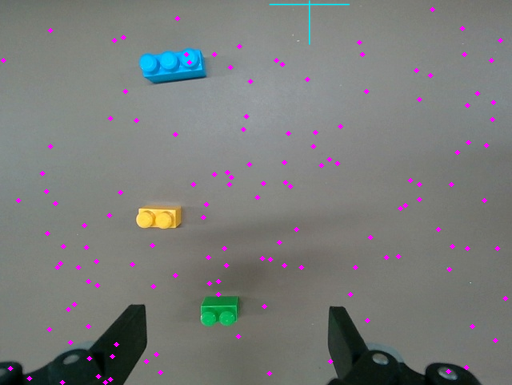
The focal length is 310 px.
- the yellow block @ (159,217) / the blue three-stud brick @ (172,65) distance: 24.0 cm
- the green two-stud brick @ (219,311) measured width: 6.6 cm
